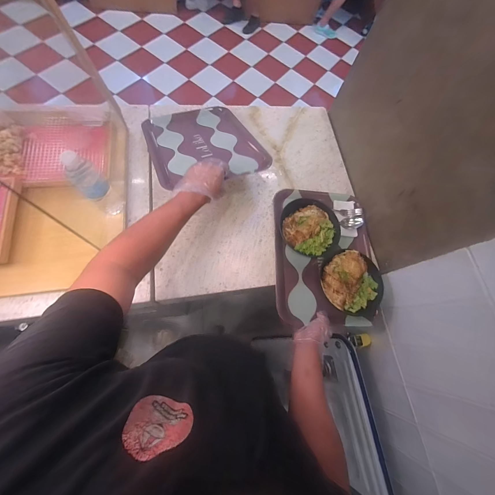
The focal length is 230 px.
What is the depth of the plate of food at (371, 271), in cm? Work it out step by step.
Endpoints: (325, 257), (371, 321)
True span: about 22.9 cm
Span in pixels = sqrt((371 - 325)^2 + (321 - 257)^2) = 79 px
Depth = focal length * true span / span in pixels = 230 * 22.9 / 79 = 66.7 cm
